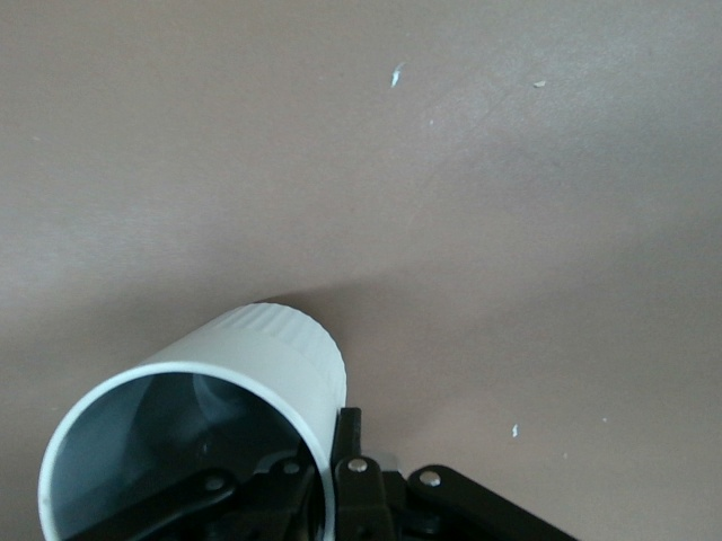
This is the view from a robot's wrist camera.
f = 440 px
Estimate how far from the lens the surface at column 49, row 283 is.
0.207m
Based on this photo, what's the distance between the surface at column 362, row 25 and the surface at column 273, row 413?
0.179m
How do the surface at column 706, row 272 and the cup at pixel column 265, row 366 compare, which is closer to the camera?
the cup at pixel column 265, row 366
